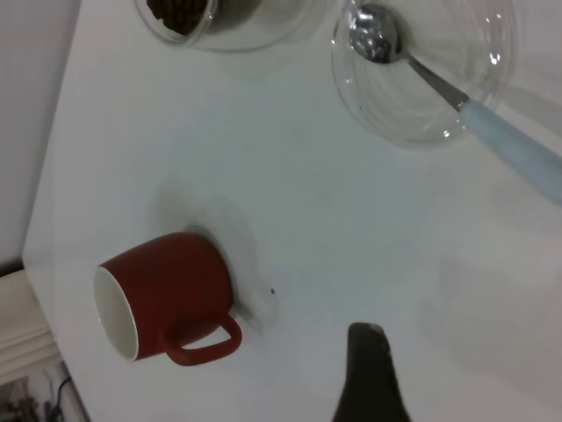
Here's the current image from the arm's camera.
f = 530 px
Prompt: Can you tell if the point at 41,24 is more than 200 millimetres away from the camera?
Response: Yes

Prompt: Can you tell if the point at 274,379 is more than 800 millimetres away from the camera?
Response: No

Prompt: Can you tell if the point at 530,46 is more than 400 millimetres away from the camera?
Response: No

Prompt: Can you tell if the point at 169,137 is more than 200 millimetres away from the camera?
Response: Yes

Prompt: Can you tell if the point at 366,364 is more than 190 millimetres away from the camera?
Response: No

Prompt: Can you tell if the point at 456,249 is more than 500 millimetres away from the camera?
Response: No

